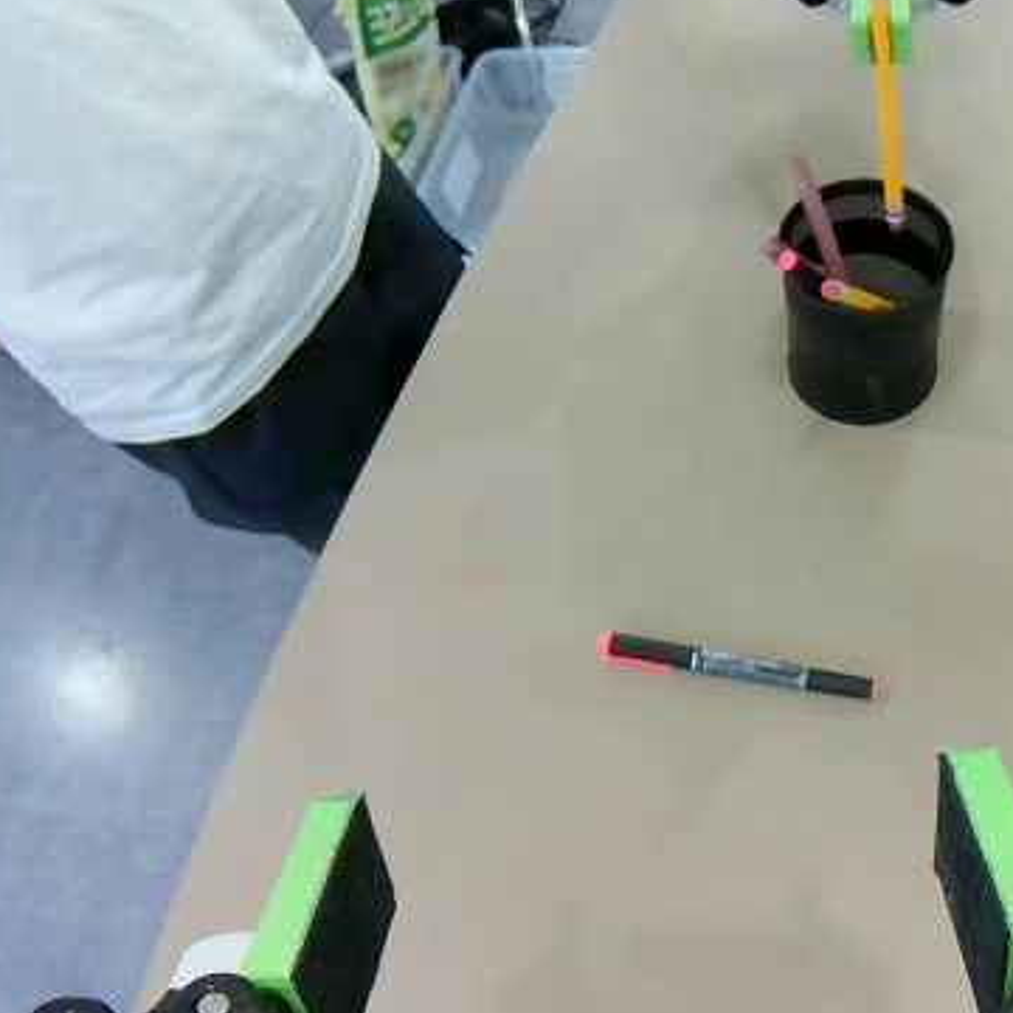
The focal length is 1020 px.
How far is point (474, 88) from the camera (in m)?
1.905
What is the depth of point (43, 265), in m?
0.607
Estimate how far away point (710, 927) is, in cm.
43.4
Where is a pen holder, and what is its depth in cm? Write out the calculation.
Pixel: (862, 367)
Edge pixels: (846, 420), (879, 183)
Span in pixels = √((879 − 846)² + (420 − 183)²) = 239 px
Actual span ≈ 12.3 cm
Distance from the camera = focal length × actual span / span in pixels = 1020 × 12.3 / 239 = 52.5 cm
